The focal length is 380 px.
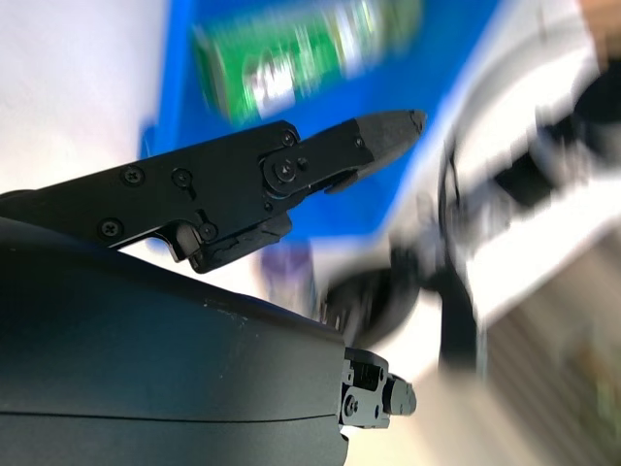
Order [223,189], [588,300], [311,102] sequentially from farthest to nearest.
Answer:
[588,300], [311,102], [223,189]

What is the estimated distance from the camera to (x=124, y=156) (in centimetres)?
26.0

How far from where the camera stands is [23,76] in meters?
0.209

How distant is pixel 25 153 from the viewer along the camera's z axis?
23.3 centimetres

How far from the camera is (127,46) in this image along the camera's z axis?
221 mm

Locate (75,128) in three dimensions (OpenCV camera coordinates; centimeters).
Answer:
(-15.2, -6.6, 23.6)

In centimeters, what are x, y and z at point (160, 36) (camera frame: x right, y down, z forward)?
(-9.5, -11.9, 22.7)

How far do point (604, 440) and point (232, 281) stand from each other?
212.1 cm

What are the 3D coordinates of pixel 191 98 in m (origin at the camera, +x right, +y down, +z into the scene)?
(-0.083, -0.089, 0.249)

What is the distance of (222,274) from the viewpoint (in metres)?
0.371

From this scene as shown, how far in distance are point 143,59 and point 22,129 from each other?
0.269ft

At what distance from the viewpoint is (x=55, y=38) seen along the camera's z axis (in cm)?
20.5

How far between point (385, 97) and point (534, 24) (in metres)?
0.172

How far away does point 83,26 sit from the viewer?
207 mm

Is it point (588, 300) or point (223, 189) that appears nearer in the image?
point (223, 189)

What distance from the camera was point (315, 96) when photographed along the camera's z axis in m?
0.303

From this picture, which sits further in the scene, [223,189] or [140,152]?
[140,152]

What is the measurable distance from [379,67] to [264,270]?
21.8 centimetres

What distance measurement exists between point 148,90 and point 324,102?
13.3cm

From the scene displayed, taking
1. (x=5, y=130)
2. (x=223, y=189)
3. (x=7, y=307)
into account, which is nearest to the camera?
(x=7, y=307)

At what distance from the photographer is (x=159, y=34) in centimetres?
22.6

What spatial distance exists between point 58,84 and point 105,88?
2.4 cm
